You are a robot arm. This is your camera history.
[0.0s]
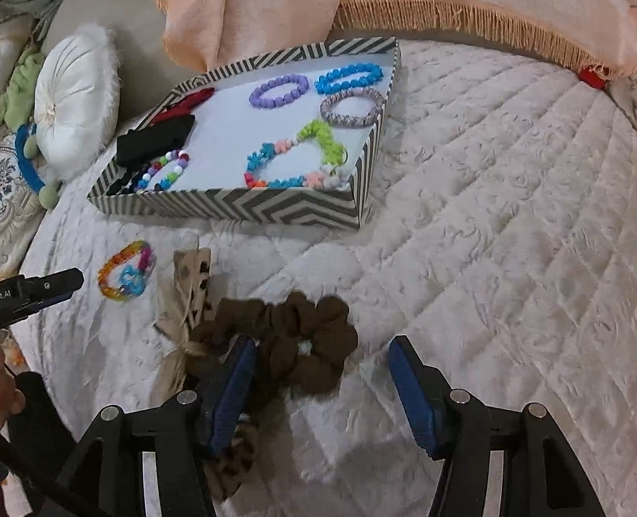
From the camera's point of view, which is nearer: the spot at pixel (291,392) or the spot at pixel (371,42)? The spot at pixel (291,392)
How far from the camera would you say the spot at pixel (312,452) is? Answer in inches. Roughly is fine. 4 inches
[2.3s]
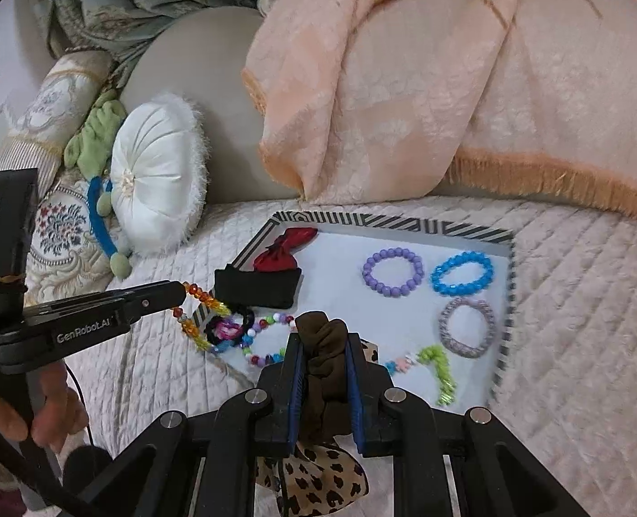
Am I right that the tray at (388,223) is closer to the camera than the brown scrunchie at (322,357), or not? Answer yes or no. No
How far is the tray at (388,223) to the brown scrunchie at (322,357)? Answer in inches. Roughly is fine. 9 inches
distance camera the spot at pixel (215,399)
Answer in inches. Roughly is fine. 10 inches
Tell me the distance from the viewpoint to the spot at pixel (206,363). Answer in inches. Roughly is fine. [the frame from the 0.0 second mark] 4 inches
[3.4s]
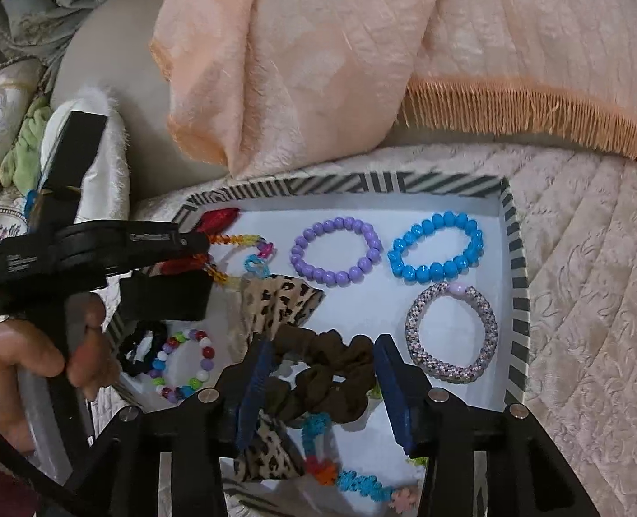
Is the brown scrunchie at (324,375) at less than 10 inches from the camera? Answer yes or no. Yes
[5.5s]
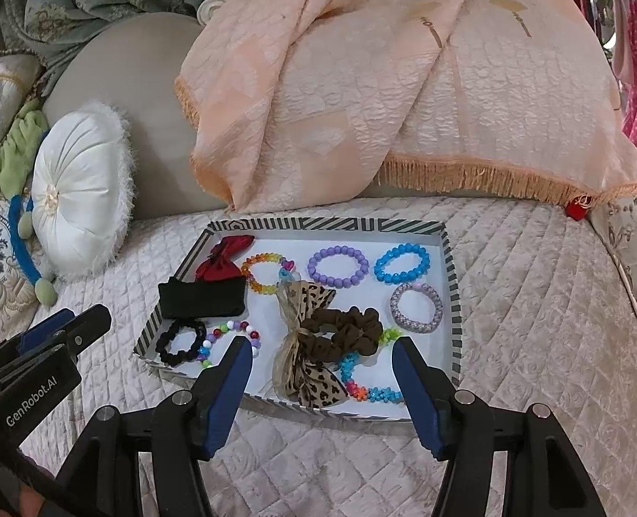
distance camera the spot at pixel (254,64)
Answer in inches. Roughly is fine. 13 inches
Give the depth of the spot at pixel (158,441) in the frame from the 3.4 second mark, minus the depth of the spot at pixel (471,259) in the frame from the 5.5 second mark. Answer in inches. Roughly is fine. -10 inches
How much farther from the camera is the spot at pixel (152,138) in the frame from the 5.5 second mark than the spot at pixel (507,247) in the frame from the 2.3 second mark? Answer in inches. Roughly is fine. 8 inches
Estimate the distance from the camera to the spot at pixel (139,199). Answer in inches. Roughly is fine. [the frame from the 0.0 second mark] 8 inches
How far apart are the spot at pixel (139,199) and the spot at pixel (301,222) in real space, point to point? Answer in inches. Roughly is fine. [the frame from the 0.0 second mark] 6 inches
